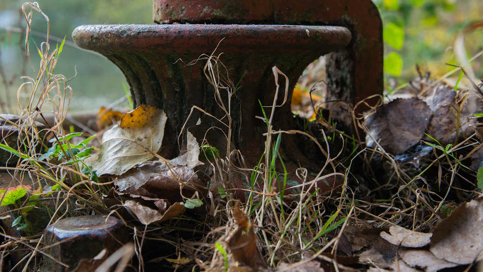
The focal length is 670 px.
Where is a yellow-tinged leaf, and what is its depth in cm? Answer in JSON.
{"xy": [131, 141], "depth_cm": 46.8}
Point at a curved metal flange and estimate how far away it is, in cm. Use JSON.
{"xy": [190, 82], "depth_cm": 47.7}
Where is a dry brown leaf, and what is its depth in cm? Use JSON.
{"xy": [160, 178], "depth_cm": 44.3}
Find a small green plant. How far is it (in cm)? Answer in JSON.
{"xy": [21, 203], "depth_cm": 43.7}
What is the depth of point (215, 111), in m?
0.488
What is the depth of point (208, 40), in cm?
43.7
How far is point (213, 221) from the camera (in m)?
0.437
